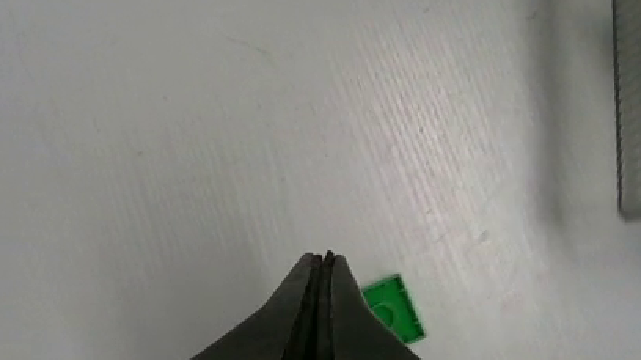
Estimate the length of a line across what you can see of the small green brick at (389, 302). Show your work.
Real span ≈ 3.0 cm
Endpoints: (380, 282), (406, 341)
Span in the image = √((406 − 380)² + (341 − 282)²) = 64 px
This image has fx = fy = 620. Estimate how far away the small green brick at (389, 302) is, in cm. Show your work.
Distance from the camera = focal length × real span ÷ span in the image = 620 × 3.0 ÷ 64 = 29.1 cm
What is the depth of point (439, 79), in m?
0.30
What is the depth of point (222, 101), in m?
0.30
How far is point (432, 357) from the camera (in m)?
0.29
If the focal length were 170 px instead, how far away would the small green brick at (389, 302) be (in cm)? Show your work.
Distance from the camera = focal length × real span ÷ span in the image = 170 × 3.0 ÷ 64 = 8.0 cm
